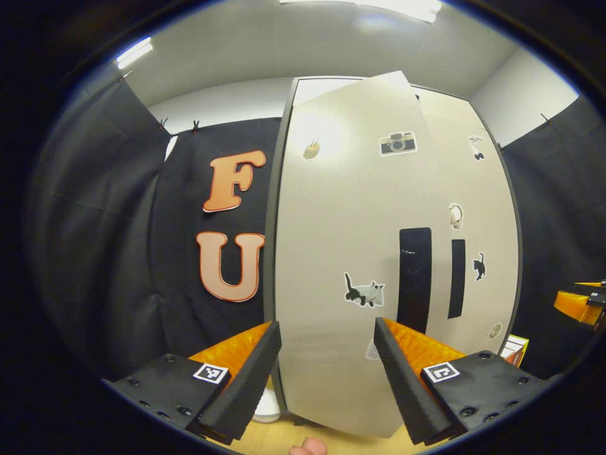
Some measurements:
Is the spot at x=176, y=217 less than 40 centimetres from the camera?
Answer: Nope.
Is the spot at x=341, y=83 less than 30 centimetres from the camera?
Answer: Nope.
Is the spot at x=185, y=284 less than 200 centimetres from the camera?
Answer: Yep.
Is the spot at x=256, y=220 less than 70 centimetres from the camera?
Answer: Nope.
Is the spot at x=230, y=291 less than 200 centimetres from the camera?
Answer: Yep.
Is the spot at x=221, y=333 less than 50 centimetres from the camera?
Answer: Nope.
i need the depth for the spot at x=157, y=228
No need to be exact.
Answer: 89 centimetres.
